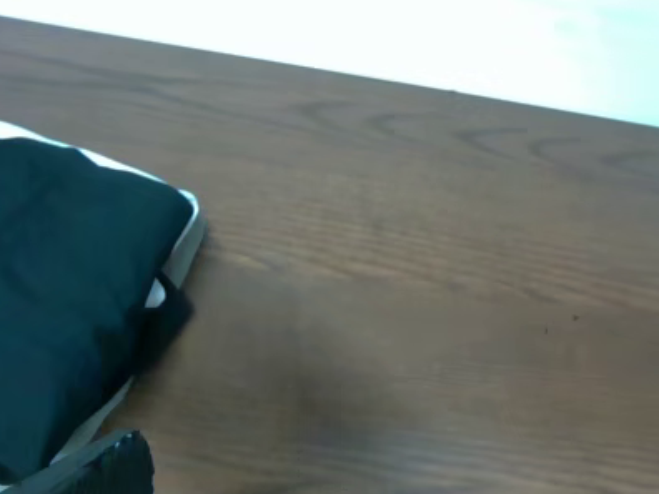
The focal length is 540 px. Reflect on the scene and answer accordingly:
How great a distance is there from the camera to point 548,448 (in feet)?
1.308

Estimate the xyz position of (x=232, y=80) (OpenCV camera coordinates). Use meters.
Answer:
(-0.116, -0.202, 0.684)

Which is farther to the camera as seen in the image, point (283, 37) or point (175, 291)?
point (283, 37)

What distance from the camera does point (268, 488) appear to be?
14.46 inches

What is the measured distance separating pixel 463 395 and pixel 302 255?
192 millimetres

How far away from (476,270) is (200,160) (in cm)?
30.3

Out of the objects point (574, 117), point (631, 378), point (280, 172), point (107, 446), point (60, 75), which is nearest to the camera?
point (107, 446)

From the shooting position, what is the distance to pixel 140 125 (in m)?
0.610

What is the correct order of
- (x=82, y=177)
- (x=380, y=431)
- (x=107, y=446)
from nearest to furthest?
(x=107, y=446) → (x=82, y=177) → (x=380, y=431)

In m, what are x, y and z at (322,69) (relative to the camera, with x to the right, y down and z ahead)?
(-0.007, -0.234, 0.724)

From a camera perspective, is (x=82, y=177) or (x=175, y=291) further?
(x=175, y=291)

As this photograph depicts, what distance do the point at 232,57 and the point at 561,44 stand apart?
421 millimetres

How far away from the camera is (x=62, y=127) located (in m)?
0.594

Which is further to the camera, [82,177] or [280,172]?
[280,172]

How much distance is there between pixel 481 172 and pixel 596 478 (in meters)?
0.353

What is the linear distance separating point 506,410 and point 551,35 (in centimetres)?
48.4

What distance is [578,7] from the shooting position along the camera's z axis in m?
0.628

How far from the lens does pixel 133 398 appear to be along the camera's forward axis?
402 millimetres

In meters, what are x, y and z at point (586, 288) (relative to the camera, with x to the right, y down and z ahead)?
(0.258, 0.042, 0.513)

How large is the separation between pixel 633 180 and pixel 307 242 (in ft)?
1.402

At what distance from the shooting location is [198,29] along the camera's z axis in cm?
70.5

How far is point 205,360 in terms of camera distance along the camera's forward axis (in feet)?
1.404

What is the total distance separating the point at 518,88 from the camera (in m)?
0.713
